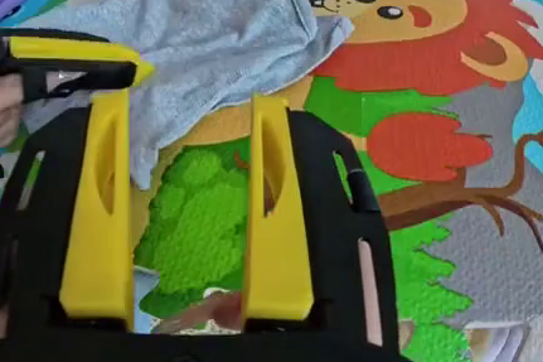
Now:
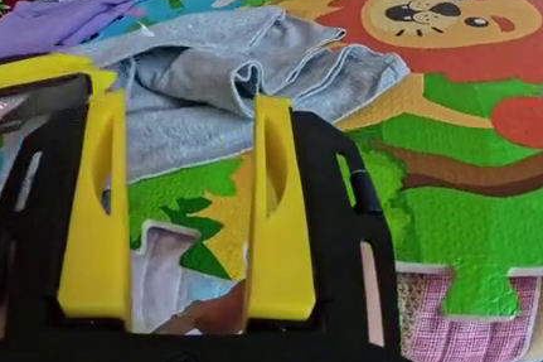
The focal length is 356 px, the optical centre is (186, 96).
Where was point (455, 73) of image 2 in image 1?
[346, 78]
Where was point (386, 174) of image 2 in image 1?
[233, 200]
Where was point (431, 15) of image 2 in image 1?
[343, 0]
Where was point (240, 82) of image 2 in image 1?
hidden
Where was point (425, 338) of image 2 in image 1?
out of view
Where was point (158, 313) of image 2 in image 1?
hidden
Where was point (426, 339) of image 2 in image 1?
out of view
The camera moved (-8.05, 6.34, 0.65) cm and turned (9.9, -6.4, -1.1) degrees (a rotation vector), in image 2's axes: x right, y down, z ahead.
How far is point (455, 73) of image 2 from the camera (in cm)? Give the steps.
Match in image 1: (346, 78)
Lens distortion: too large to triangulate
Depth ~ 28.7 cm
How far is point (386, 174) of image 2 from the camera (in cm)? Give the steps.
Match in image 1: (233, 200)
Lens distortion: too large to triangulate
Depth ~ 22.2 cm
